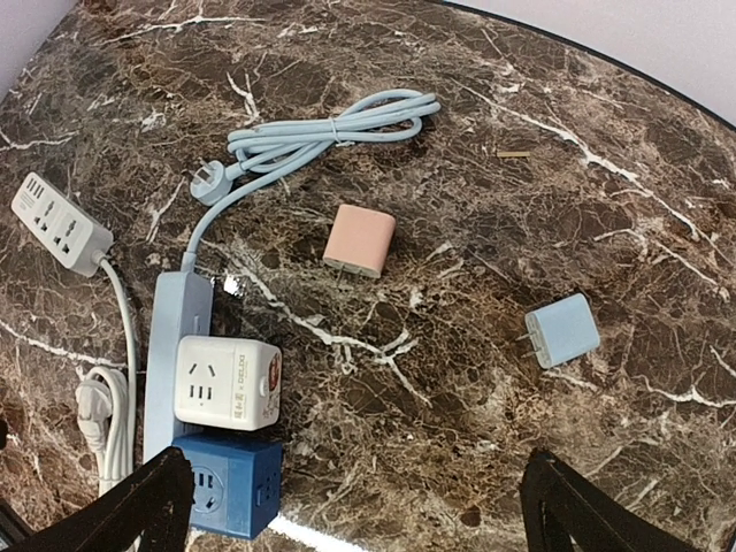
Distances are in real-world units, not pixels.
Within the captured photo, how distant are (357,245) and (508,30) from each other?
0.30 m

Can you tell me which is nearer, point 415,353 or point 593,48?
point 415,353

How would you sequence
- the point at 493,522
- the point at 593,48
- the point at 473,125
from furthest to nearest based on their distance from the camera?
the point at 593,48 → the point at 473,125 → the point at 493,522

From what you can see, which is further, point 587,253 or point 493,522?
point 587,253

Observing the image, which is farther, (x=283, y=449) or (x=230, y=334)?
(x=230, y=334)

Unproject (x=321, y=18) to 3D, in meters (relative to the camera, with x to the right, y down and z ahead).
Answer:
(-0.039, -0.283, 0.368)

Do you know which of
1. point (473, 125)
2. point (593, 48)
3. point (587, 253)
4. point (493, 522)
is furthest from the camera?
point (593, 48)

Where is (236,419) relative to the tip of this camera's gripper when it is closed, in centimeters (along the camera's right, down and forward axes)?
(-7.3, 3.3, 12.6)

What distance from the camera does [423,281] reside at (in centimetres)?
28.8

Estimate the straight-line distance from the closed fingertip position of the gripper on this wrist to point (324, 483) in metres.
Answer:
0.19

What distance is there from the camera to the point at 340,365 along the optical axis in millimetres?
279

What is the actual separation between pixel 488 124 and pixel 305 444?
0.988 feet

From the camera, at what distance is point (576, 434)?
248 mm

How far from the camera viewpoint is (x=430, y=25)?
0.35 m

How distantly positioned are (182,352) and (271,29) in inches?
13.81

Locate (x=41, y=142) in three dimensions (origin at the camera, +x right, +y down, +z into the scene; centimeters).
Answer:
(-40.5, -17.4, 37.5)

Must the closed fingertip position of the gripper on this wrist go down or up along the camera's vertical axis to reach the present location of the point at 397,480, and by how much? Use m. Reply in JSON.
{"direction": "down", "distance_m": 0.092}

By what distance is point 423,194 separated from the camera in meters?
0.30

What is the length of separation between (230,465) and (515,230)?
26.3 cm

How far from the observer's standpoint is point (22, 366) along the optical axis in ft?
0.99

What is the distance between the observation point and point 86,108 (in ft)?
1.24

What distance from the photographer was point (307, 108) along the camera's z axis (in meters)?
0.34

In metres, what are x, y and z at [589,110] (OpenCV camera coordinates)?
(0.225, -0.161, 0.313)

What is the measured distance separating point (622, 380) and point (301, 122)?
12.89 inches

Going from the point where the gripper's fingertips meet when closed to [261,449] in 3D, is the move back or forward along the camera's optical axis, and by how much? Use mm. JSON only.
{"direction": "forward", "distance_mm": 137}

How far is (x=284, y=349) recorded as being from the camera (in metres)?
0.28

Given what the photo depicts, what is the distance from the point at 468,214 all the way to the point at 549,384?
144 millimetres
